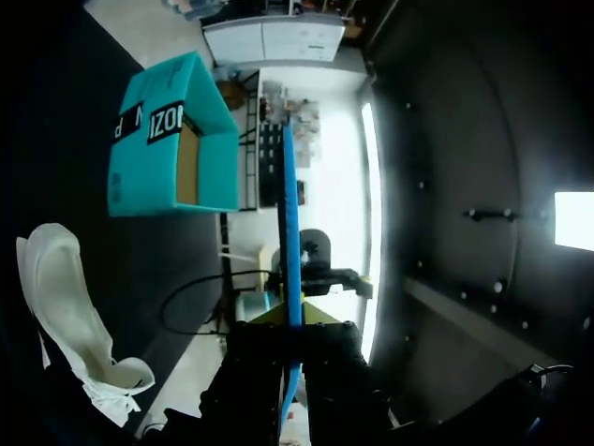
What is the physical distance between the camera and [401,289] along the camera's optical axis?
289.2 centimetres

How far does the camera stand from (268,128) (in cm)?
263.1

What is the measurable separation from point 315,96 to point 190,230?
11.565 feet

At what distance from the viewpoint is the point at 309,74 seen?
2662 millimetres

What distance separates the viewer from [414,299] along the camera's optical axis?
9.174ft

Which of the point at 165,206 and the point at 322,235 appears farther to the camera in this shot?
the point at 322,235

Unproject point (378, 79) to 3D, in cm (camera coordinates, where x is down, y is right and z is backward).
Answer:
(-261.4, 146.4, -264.8)

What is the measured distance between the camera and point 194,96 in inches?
14.04

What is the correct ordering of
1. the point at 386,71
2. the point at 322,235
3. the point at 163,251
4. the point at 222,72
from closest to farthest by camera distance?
1. the point at 322,235
2. the point at 163,251
3. the point at 222,72
4. the point at 386,71

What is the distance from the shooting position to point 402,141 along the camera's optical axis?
2.889m

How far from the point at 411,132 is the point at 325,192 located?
1.889m

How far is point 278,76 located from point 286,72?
0.153 meters

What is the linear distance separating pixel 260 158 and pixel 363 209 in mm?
1864

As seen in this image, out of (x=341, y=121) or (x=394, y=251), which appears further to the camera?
(x=341, y=121)

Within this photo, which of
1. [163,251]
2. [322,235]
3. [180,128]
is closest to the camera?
[180,128]

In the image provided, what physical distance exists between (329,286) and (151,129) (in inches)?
14.92

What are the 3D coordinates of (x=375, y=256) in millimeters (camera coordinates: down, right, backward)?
(500, 1186, -2810)

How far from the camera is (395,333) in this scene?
2916 millimetres

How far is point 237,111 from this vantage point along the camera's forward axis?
9.823ft

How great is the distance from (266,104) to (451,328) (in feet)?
14.382

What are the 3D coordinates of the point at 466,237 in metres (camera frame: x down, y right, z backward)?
(0.164, 2.138, -1.823)

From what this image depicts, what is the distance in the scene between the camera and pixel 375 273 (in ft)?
9.213
